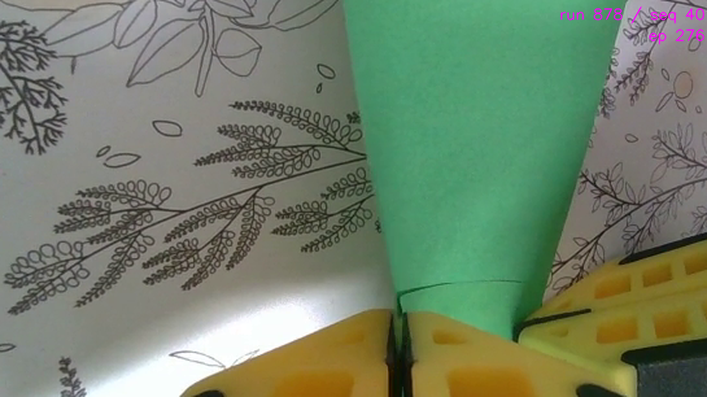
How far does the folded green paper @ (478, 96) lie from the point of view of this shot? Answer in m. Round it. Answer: Approx. 0.12 metres
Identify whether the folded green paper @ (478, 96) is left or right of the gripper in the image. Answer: Right
